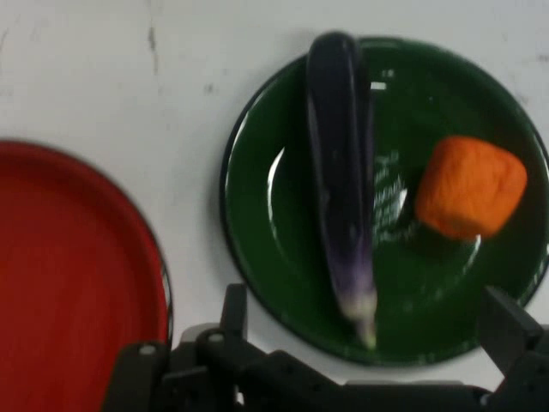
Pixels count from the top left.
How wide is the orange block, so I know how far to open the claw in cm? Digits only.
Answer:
5.9
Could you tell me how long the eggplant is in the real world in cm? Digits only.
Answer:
18.0
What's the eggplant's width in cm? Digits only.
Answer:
3.5
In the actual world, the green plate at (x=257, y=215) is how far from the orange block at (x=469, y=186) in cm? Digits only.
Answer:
13.7
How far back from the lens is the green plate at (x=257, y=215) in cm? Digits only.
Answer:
35.6
